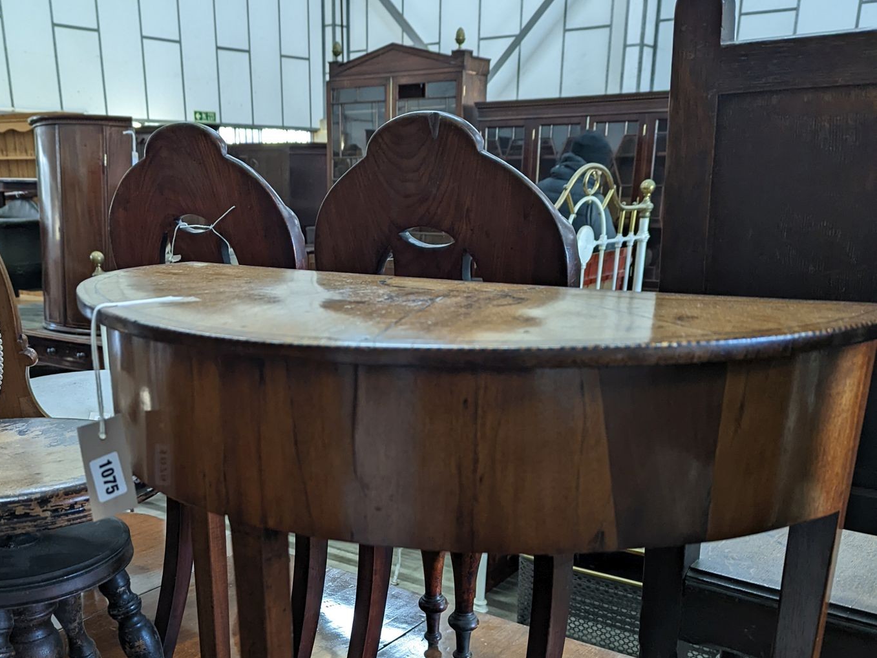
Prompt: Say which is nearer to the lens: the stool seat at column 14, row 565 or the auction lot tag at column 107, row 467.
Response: the auction lot tag

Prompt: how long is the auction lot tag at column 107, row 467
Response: roughly 7.4 cm

